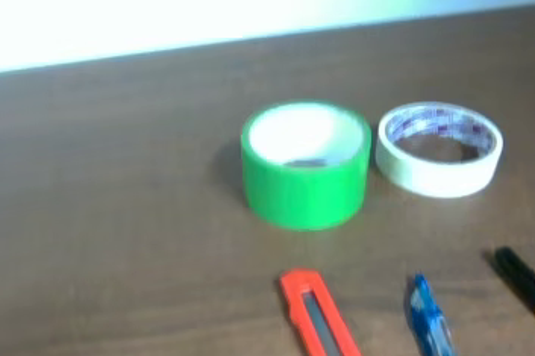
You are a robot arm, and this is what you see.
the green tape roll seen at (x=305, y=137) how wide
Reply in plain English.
Just about 3.2 in.
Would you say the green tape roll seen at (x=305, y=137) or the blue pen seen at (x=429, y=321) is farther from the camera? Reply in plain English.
That would be the green tape roll.
